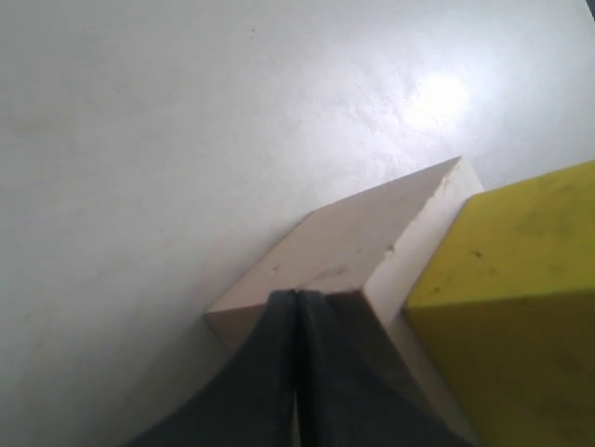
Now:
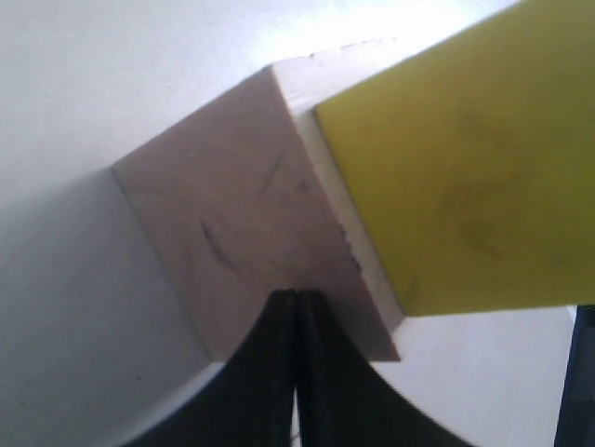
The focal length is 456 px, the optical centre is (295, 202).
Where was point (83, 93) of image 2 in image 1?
[188, 220]
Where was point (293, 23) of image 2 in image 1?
[362, 111]
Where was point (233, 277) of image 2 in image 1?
hidden
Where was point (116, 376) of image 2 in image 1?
out of view
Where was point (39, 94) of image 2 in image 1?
[155, 229]
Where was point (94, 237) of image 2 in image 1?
[199, 353]
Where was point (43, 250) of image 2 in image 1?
[160, 371]
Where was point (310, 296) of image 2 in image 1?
on the gripper
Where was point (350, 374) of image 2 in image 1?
on the gripper
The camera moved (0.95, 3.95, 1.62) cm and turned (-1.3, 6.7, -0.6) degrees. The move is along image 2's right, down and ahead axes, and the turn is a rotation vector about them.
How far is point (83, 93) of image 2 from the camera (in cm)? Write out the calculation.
In image 1: (188, 220)
Lens distortion: small
Corrected for the turn = (188, 220) rotated by (1.3, -6.7, 0.6) degrees = (130, 209)
Shift in y = 209 − 93 = 116 px
Pixels from centre = 209 − 202 = 7 px
Depth = (focal length × move down − pixels from centre × move ahead) ÷ shift = (456 × 3.95 − 7 × 1.62) ÷ 116 = (1801.2 − 11.34) ÷ 116 = 1789.86 ÷ 116 = 15.4 cm
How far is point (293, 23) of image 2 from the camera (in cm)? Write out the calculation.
In image 1: (362, 111)
Lens distortion: small
Corrected for the turn = (362, 111) rotated by (1.3, -6.7, 0.6) degrees = (309, 102)
Shift in y = 102 − 23 = 79 px
Pixels from centre = 102 − 202 = -100 px
Depth = (focal length × move down − pixels from centre × move ahead) ÷ shift = (456 × 3.95 − (-100) × 1.62) ÷ 79 = (1801.2 − (-162)) ÷ 79 = 1963.2 ÷ 79 = 24.9 cm
